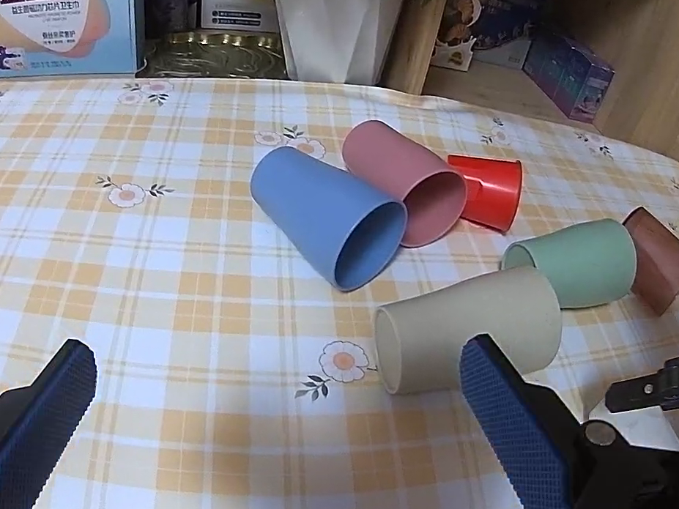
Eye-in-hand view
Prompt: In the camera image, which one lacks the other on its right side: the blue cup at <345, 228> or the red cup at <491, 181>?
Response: the red cup

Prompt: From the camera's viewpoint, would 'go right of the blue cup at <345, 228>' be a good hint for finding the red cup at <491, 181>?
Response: yes

